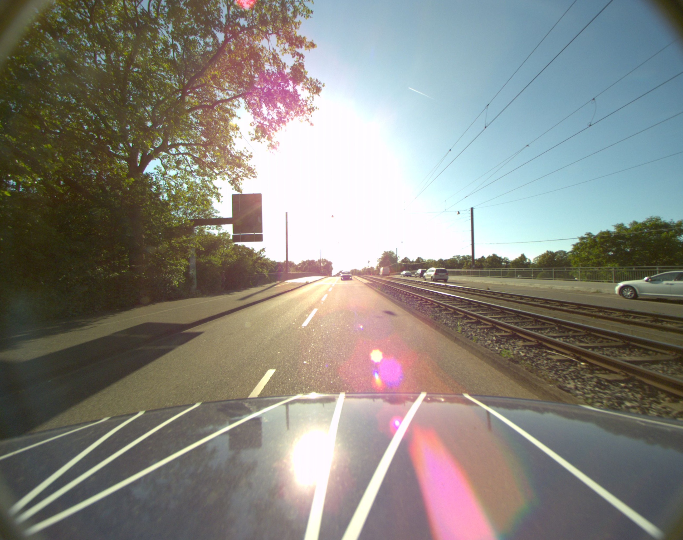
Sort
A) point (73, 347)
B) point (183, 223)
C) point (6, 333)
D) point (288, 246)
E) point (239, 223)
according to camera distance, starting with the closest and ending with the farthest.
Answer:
point (73, 347)
point (6, 333)
point (183, 223)
point (239, 223)
point (288, 246)

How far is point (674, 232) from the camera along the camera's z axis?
21.1 meters

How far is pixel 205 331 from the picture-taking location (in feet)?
23.5

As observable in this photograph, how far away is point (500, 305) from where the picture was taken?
8706mm

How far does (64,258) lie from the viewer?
820 cm

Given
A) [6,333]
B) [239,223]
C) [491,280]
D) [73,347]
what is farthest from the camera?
[491,280]

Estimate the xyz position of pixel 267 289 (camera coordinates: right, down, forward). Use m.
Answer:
(-6.51, 1.45, 20.59)

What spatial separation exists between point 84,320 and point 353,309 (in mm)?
9106

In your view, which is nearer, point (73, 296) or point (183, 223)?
point (73, 296)

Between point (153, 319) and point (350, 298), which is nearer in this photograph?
point (153, 319)

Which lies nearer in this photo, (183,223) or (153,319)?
(153,319)

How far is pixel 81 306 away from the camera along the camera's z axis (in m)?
8.08

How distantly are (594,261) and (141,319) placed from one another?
3631 cm

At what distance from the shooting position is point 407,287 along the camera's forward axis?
1876 centimetres

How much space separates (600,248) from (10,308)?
35.6 meters

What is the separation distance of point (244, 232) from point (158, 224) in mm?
4386

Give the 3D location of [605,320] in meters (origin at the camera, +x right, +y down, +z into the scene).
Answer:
(7.40, 1.35, 6.77)

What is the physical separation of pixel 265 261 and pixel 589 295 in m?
28.4

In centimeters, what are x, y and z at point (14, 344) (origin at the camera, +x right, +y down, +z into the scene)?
(-733, 161, 535)

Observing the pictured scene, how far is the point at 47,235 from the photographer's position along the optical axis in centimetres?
691

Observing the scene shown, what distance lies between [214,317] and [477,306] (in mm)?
9708

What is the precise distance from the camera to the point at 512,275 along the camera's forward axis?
29.6 m

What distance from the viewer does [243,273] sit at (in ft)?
69.5
